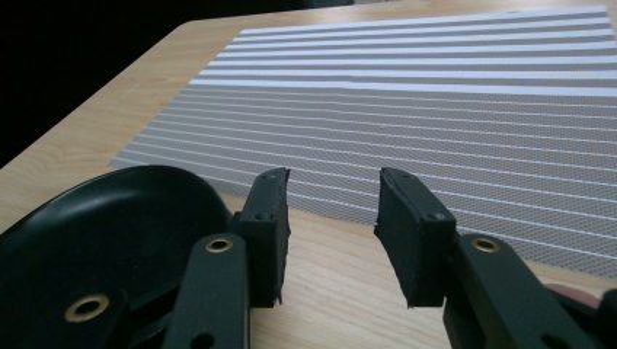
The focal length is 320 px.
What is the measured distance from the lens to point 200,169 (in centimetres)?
29.9

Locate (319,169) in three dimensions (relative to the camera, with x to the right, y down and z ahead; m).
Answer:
(0.009, -0.004, 0.260)

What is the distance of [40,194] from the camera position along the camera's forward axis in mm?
340

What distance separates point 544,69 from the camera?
10.66 inches

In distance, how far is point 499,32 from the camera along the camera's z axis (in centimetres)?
32.4

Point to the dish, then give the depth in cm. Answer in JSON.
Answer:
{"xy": [93, 234], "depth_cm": 20.4}

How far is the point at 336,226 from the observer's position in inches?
8.66

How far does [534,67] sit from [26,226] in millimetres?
429

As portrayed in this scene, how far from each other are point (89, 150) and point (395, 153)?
0.35 meters

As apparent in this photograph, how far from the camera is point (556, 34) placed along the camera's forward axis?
299mm

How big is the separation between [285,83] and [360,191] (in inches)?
7.24

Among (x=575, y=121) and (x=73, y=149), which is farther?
(x=73, y=149)

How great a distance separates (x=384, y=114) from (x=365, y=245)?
5.20 inches

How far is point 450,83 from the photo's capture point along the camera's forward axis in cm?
29.0

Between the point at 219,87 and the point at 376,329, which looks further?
the point at 219,87

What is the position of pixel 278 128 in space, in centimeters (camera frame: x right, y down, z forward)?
(-2.9, -4.5, 31.0)

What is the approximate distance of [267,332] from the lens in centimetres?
18.4

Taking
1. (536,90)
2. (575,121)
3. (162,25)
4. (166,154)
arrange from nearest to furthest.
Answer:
(575,121) → (536,90) → (166,154) → (162,25)
